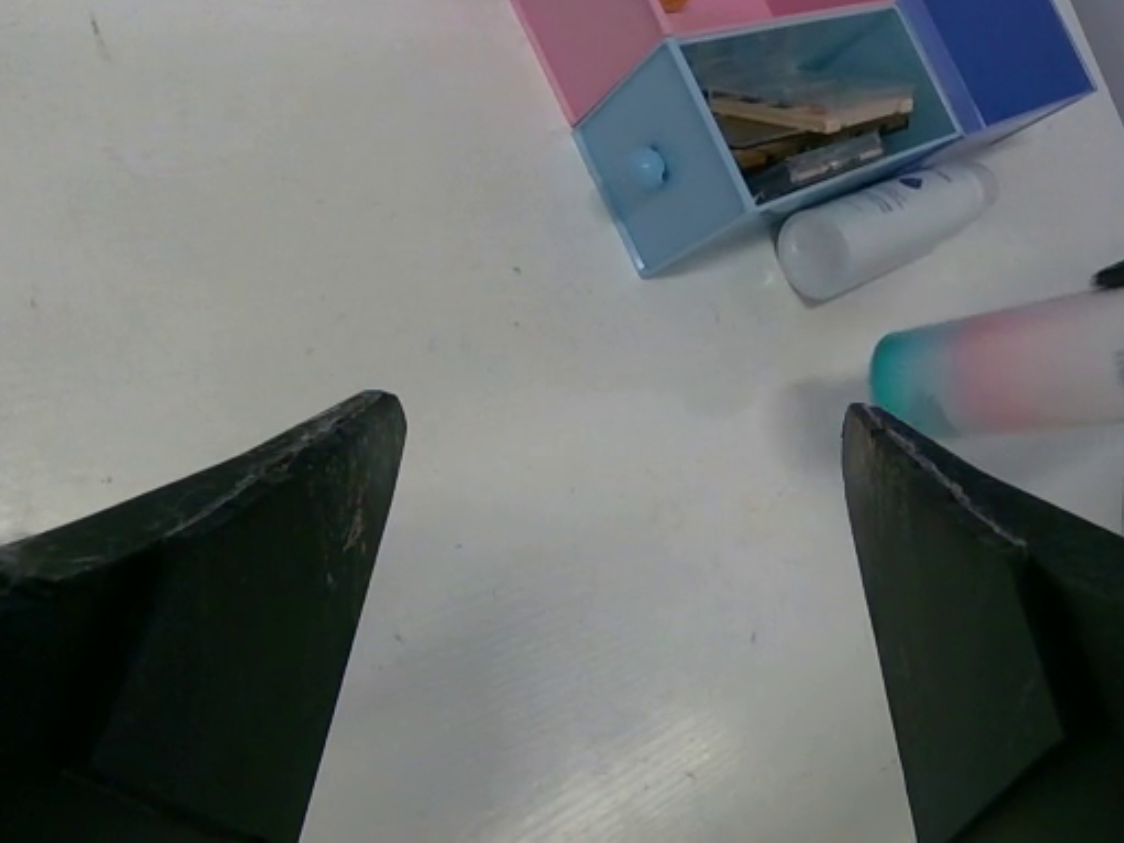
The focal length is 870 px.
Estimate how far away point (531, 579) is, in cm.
31.0
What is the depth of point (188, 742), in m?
0.084
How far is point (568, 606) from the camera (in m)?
0.315
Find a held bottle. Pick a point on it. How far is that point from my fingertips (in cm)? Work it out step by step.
Where the fingertips would meet: pixel (616, 419), depth ≈ 14.9 cm
Held bottle: pixel (1094, 370), depth ≈ 26.9 cm
Forward = object depth - fingertip depth = 26.9 - 14.9 = 12.0 cm
Right of the fingertips ≈ 14.5 cm
Down from the fingertips ≈ -0.2 cm
Straight-line distance = √(forward² + right² + down²) = √(12.0² + 14.5² + (-0.2)²) = 18.8 cm
